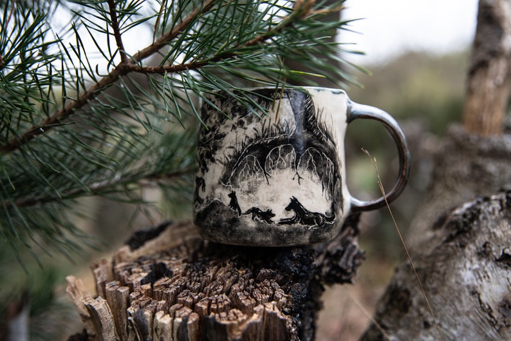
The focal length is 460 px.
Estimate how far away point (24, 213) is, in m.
0.274
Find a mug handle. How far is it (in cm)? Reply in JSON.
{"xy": [401, 151], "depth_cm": 28.7}
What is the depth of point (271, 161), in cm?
25.3
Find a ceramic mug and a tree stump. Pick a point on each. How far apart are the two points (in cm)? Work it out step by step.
Ceramic mug: pixel (280, 166), depth ≈ 25.2 cm
Tree stump: pixel (212, 287), depth ≈ 24.6 cm
Offset across the image ≈ 7.5 cm
Depth offset = 25.2 − 24.6 = 0.6 cm
Straight-line distance = √(offset across the image² + depth offset²) = √(7.5² + 0.6²) = 7.5 cm
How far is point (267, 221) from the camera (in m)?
0.252
